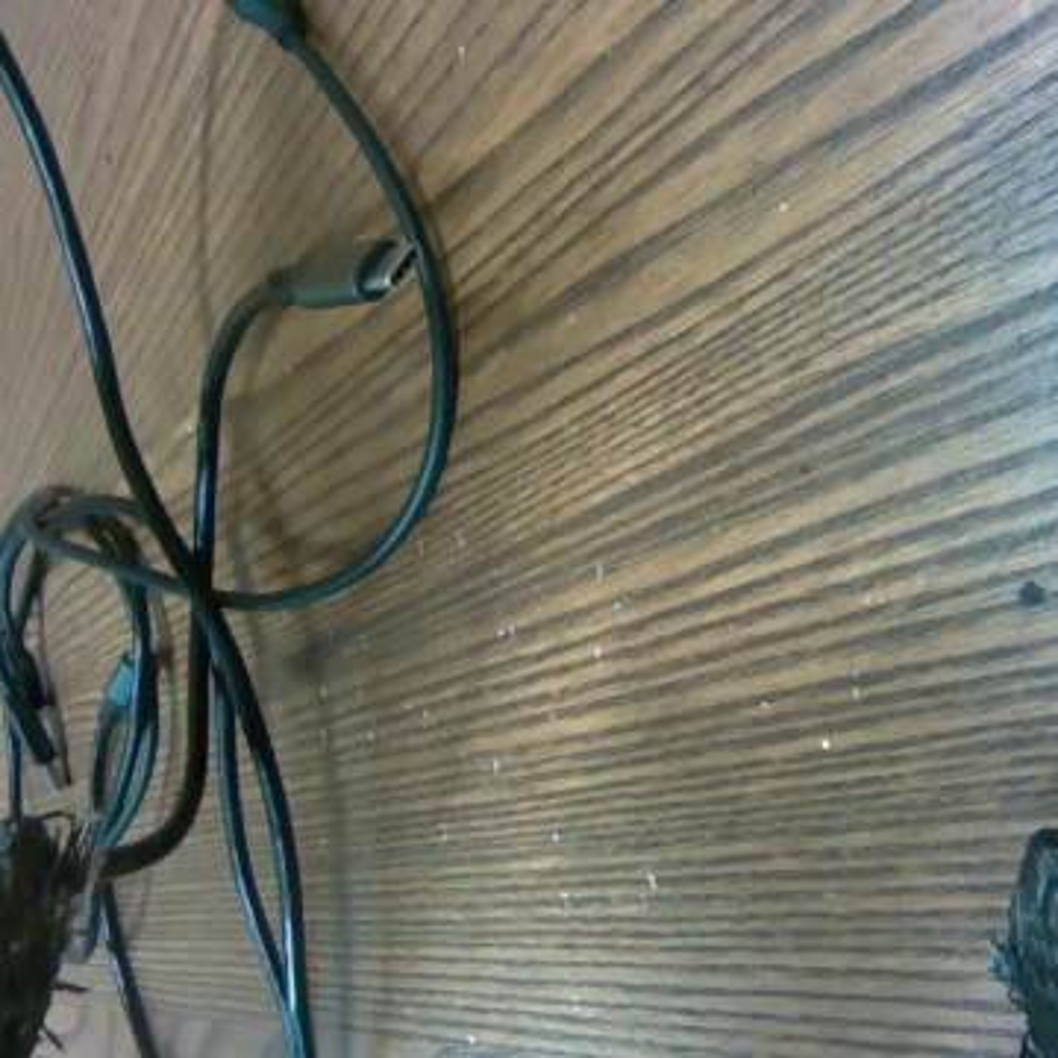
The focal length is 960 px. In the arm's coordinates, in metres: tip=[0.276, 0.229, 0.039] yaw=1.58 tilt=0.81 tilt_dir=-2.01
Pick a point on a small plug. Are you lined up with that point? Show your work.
Small plug: pixel (345, 277)
Going straight down, the gripper lands at: (814, 748)
Offset right in the image ≈ -0.112 m
Offset up in the image ≈ 0.075 m
Image right, in the arm's axes = (cos(yaw), sin(yaw)) = (cos(1.58), sin(1.58)) = (-0.009, 1.000)
Image up, in the arm's axes = (-sin(yaw), cos(yaw)) = (-1.000, -0.009)
Move = offset right × image right + offset up × image up = -0.112 × (-0.009, 1.000) + 0.075 × (-1.000, -0.009) = (-0.074, -0.113) m
New position = tip + move = (0.276, 0.229) + (-0.074, -0.113) = (0.202, 0.116) m
Distance to move = √((-0.074)² + (-0.113)²) = 0.135 m
Lined up (within 0.02 m)? 0.135 ≥ 0.02, so no
